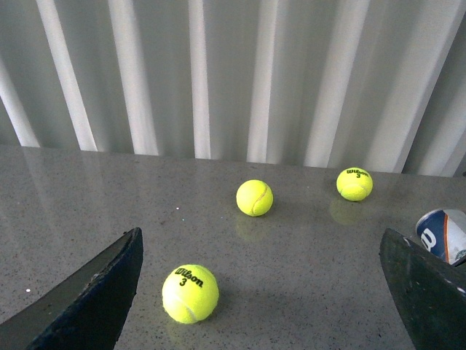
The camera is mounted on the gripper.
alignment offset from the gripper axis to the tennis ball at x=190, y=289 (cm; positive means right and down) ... -6, +20
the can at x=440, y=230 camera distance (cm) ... 43
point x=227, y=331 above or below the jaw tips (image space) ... below
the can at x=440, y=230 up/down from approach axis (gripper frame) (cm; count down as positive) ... +21
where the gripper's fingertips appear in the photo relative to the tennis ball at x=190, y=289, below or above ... above
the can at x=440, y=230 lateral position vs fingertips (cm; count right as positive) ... +30
